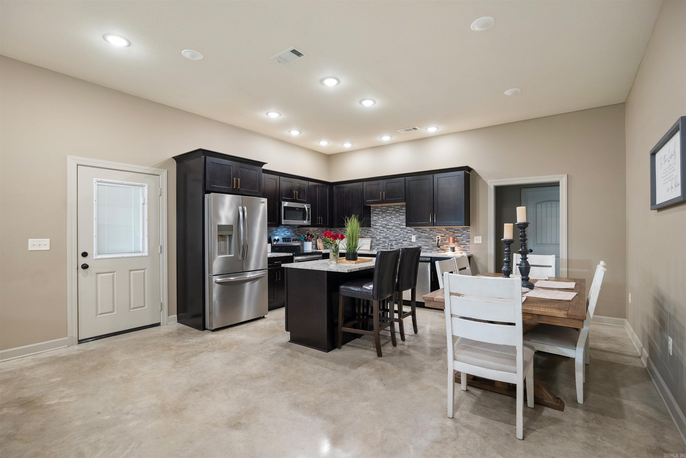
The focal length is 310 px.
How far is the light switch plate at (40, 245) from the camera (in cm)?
328.3
